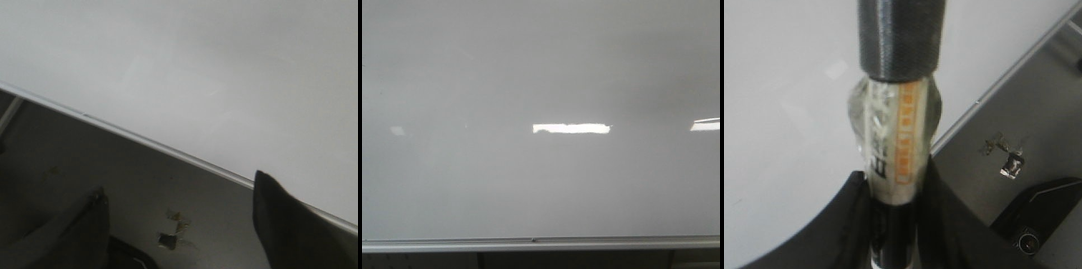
What is the Euclidean distance between the black marker at 896,140 and the whiteboard at 753,69 in m? Number only. 0.203
I want to know how far the point at 769,254 is from the camera. Use m. Number only. 0.070
What's the camera depth reading for the point at 877,52 in m? Number only. 0.082
Camera distance of the black marker at 896,140 in m? Number only. 0.095
Tell me how far into the scene the whiteboard at 753,69 sits, measured from the camera. Use m. Number only. 0.258
how far away is the point at 851,254 from the camera in this shot
Use m. Number only. 0.079
Checking: how far is the point at 925,209 from my camera right now in m? Number only. 0.107
